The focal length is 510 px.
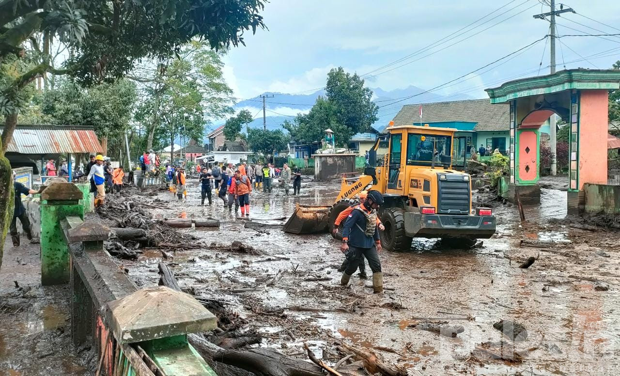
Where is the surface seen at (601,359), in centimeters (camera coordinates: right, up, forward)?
(306, -180, 537)

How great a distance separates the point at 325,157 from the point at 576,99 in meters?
25.9

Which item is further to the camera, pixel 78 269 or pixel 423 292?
pixel 423 292

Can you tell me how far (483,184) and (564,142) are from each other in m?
12.6

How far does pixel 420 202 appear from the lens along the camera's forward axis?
11547 mm

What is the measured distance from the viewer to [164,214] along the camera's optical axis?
18.5 metres

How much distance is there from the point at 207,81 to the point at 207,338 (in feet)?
145

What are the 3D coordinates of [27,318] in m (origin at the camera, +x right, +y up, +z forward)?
(-3.29, -1.52, 5.96)

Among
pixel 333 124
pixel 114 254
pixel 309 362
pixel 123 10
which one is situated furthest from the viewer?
pixel 333 124

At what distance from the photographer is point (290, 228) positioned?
14445 mm

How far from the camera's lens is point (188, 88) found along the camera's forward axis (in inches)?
1789

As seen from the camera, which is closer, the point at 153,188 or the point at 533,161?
the point at 533,161

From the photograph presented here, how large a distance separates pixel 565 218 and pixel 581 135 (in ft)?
8.95

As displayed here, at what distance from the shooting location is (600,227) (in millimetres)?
14773

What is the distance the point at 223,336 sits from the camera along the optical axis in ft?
17.1

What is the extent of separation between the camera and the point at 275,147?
58062mm

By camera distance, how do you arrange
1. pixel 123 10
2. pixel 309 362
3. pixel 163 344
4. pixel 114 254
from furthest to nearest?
pixel 114 254 > pixel 123 10 > pixel 309 362 > pixel 163 344

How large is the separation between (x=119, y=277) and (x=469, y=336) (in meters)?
4.10

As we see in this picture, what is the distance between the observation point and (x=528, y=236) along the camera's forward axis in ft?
46.0

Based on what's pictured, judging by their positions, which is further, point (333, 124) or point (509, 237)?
point (333, 124)

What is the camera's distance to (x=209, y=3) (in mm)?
6527

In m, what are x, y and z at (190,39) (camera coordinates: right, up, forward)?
(-1.92, 2.37, 8.21)

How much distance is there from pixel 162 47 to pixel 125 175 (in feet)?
110
